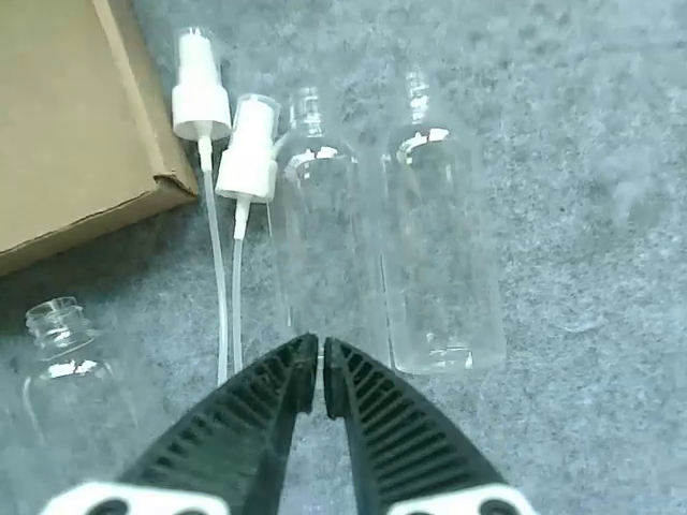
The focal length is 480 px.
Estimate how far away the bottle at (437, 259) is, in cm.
20.5
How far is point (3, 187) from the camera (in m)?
0.207
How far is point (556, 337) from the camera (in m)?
0.204
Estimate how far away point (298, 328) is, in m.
0.206
